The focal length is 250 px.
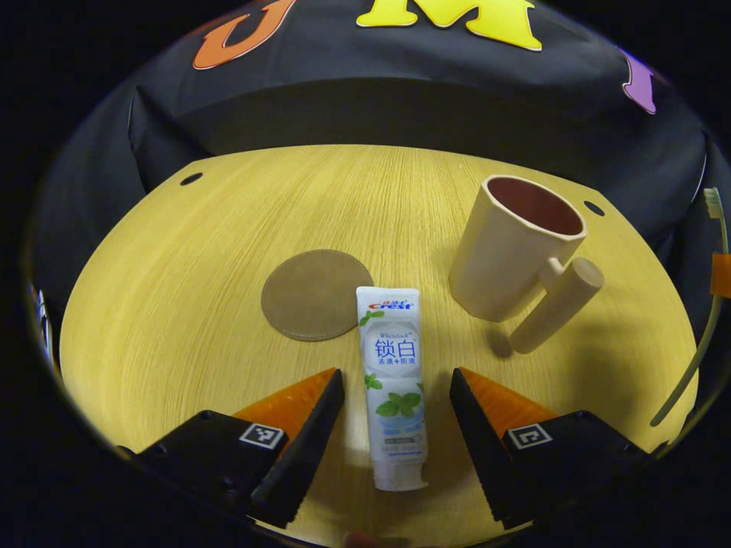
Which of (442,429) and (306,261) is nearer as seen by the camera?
(442,429)

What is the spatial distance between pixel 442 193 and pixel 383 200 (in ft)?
0.25

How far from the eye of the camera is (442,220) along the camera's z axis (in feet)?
0.79

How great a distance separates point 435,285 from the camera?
0.607ft

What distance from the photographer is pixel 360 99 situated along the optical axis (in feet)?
1.04

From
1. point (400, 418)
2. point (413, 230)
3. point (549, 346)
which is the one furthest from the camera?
point (413, 230)

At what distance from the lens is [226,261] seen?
20.8cm

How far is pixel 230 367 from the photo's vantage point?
14.1cm

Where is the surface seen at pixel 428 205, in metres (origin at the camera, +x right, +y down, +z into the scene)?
(0.069, -0.089, 0.257)

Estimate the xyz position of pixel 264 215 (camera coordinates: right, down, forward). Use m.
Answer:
(-0.118, -0.075, 0.253)

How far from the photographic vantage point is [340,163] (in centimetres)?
34.1

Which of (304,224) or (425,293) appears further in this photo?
(304,224)

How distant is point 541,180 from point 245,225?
0.49m

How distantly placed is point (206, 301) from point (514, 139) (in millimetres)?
537

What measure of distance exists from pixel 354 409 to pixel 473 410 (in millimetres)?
72

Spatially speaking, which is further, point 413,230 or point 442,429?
point 413,230

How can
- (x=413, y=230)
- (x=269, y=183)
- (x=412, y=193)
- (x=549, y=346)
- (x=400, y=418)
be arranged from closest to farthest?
(x=400, y=418), (x=549, y=346), (x=413, y=230), (x=412, y=193), (x=269, y=183)

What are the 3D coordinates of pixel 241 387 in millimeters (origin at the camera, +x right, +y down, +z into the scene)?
(-89, 86, 132)

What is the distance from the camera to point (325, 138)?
0.40 m

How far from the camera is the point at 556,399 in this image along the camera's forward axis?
11.0cm

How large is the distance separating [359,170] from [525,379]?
342 millimetres

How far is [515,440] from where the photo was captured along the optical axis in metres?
0.05

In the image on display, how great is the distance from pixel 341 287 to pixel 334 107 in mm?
386
